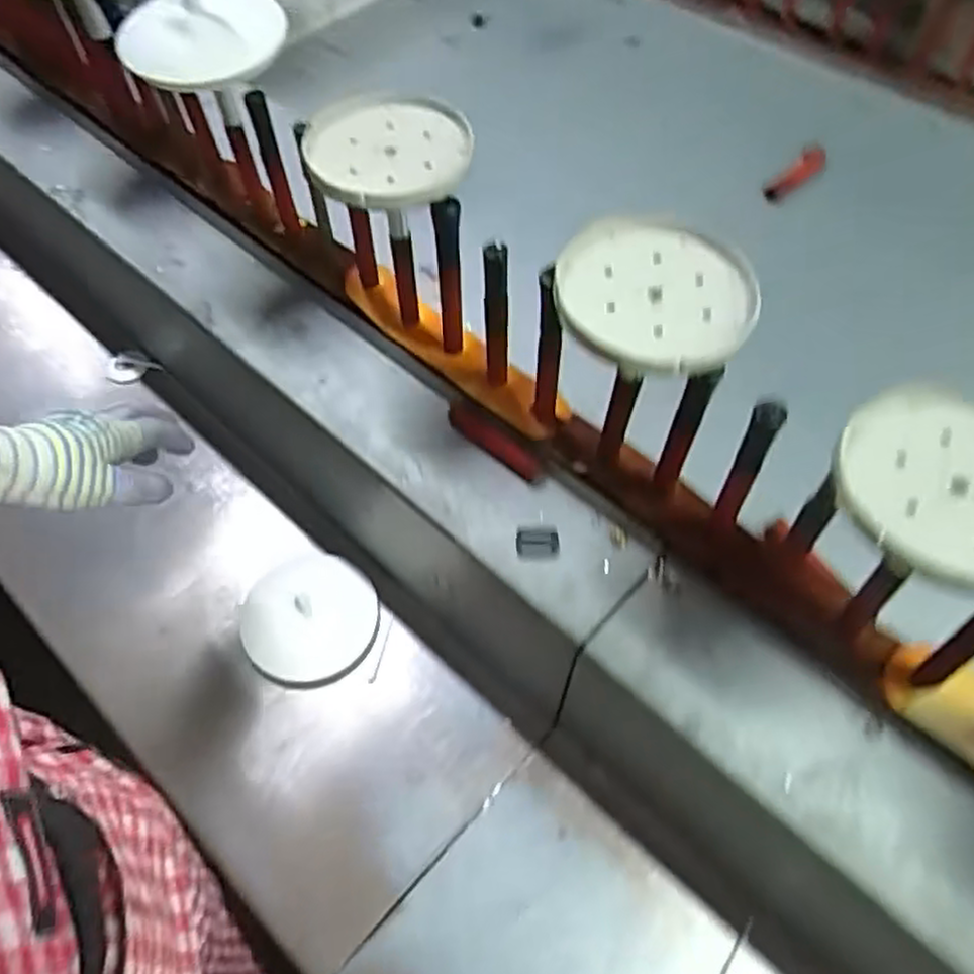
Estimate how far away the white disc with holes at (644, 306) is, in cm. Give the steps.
Edge pixels: (553, 297), (760, 297)
Physical size ≈ 11.6 cm
Apparent size = 760 - 553 = 207 px
Focal length ≈ 740 px
Depth = focal length × physical size / apparent size = 740 × 11.6 / 207 = 41.5 cm
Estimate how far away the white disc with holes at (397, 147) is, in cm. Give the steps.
Edge pixels: (300, 151), (473, 151)
Physical size ≈ 11.7 cm
Apparent size = 473 - 300 = 173 px
Depth = focal length × physical size / apparent size = 740 × 11.7 / 173 = 50.0 cm
